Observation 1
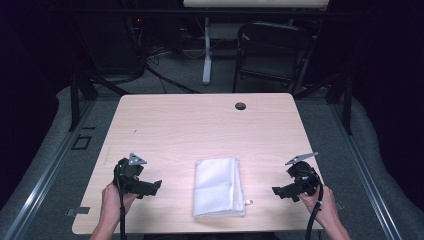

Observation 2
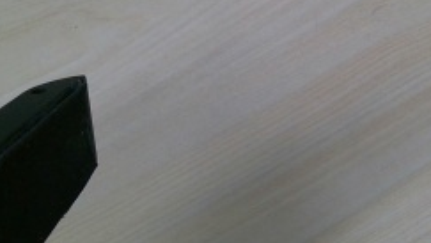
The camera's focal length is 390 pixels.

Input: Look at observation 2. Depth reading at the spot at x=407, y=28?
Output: 177 millimeters
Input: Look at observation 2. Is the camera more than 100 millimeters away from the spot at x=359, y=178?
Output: Yes
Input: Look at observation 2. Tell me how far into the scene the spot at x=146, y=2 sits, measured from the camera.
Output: 194 millimeters
